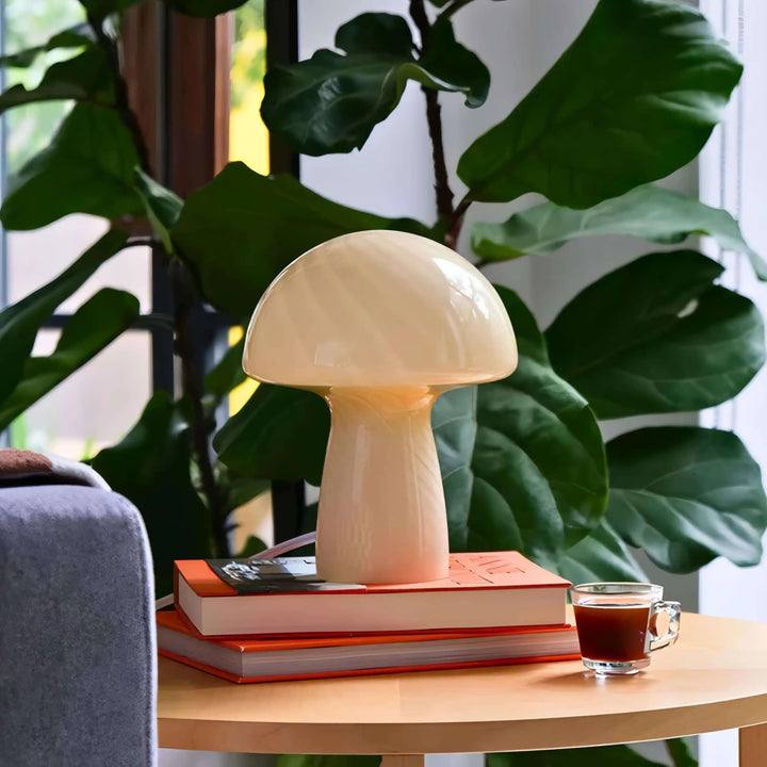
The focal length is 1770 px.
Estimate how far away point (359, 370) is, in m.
1.328
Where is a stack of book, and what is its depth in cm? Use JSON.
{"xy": [361, 619], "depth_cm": 134.2}
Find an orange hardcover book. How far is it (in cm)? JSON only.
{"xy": [358, 652], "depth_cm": 133.7}
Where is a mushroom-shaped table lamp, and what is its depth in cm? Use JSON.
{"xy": [380, 388], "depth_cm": 138.3}
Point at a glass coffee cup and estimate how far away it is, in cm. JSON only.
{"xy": [621, 624], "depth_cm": 132.3}
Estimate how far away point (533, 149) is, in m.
1.669
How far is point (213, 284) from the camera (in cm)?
184.3
